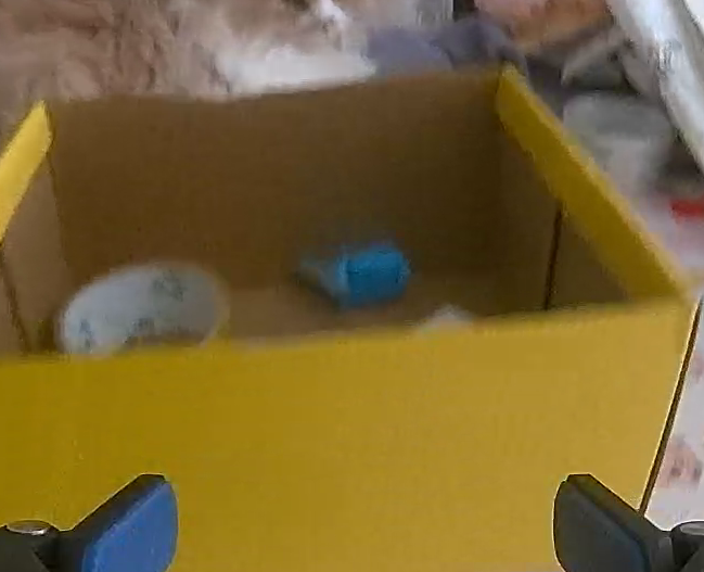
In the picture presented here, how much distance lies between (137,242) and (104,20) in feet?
0.602

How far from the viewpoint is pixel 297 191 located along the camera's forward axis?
1.337ft

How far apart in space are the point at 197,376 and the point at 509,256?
0.229 m

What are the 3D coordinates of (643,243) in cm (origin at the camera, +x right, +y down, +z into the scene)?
(9.1, -1.3, 24.2)

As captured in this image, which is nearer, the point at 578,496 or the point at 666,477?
the point at 578,496

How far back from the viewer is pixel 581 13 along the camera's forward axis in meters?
0.676

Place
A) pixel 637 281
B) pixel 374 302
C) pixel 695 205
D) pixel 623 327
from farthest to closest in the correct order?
pixel 695 205
pixel 374 302
pixel 637 281
pixel 623 327

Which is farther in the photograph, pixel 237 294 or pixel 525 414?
pixel 237 294

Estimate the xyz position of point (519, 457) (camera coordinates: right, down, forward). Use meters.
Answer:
(0.050, 0.051, 0.236)

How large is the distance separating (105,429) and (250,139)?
21.0cm

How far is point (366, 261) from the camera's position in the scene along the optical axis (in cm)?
40.9

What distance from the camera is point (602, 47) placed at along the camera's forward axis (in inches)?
24.71

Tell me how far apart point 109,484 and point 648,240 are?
17.9 cm

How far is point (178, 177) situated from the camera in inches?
15.56

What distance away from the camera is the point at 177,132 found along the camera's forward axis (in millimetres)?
384

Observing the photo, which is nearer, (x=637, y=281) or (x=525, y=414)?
(x=525, y=414)

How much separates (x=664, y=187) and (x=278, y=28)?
291 mm

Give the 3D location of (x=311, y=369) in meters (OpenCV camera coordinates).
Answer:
(-0.010, 0.021, 0.209)

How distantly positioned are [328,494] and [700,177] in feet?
1.287

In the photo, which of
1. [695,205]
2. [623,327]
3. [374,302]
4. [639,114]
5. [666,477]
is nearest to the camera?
[623,327]

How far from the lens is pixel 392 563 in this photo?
0.846 feet

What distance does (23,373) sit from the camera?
0.200 meters

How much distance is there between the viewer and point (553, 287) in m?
0.336
